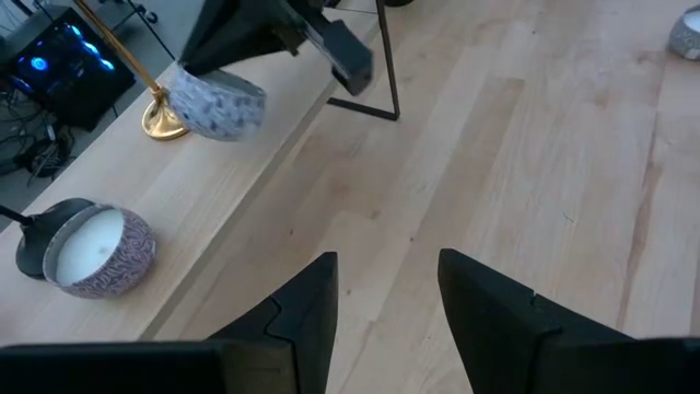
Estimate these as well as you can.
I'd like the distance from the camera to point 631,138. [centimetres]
37.7
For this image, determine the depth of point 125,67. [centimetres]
221.2
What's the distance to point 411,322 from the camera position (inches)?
12.8
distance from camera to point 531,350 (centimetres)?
6.0
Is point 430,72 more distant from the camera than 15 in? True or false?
True
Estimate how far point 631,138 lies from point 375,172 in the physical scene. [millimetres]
279
